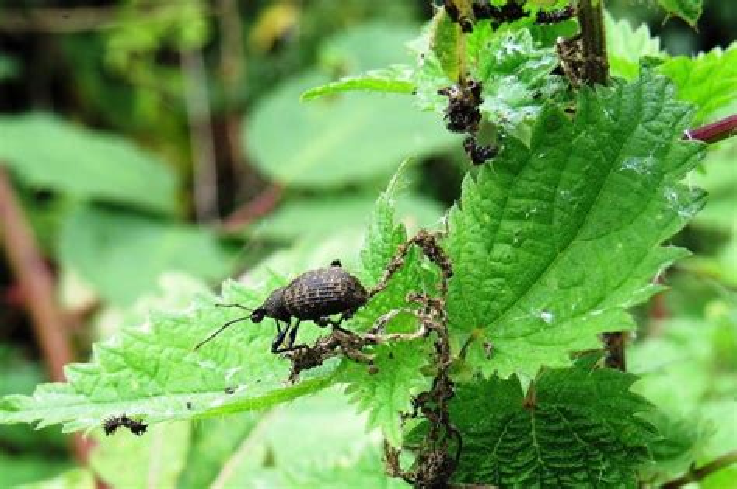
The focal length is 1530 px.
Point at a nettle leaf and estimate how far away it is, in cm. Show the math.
Location: (571, 227)
Opposite edges: (471, 364), (670, 87)
Size in pixels = sqrt((670 - 471)^2 + (364 - 87)^2) = 341 px
True size: about 3.3 cm
Distance from the camera = focal length * true size / size in pixels = 1530 * 3.3 / 341 = 14.8 cm
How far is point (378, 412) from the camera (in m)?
0.145
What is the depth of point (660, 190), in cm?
14.5
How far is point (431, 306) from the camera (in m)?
0.148
